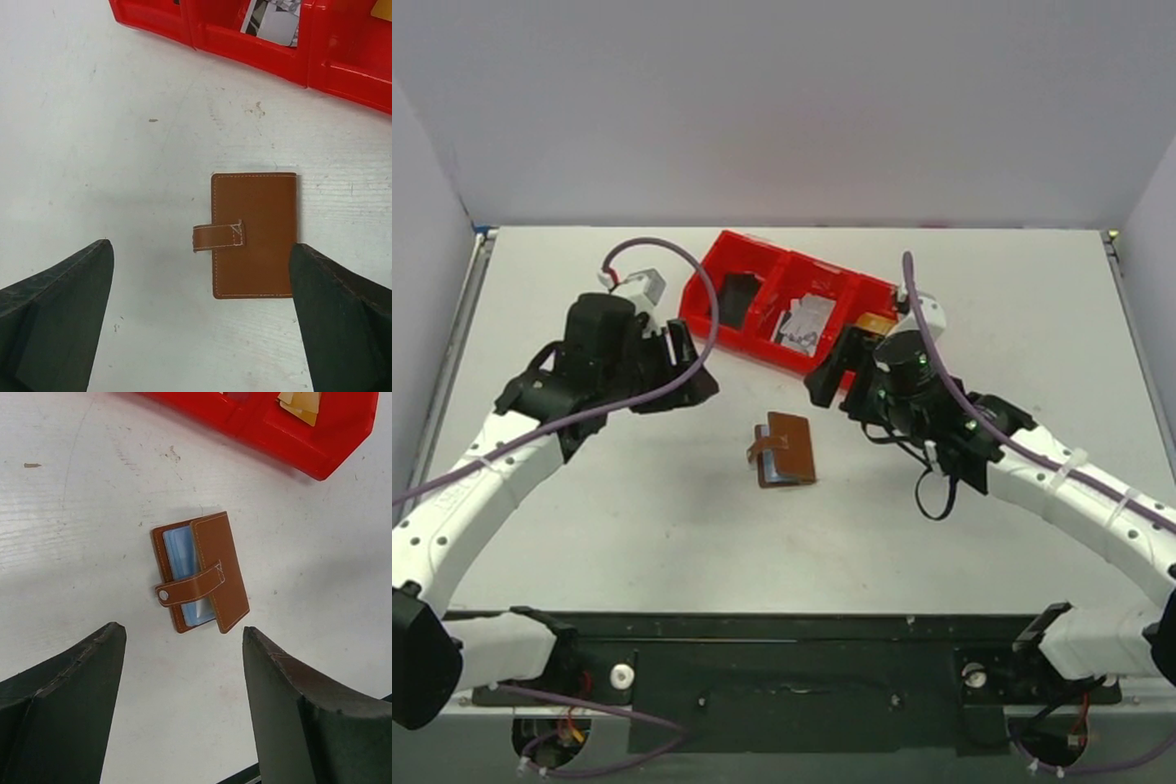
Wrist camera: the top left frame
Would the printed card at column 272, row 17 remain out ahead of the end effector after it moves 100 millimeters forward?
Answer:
yes
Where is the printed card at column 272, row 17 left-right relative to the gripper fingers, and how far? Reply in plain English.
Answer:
To be in line with the printed card at column 272, row 17, the fingertips should slide 62 millimeters to the right.
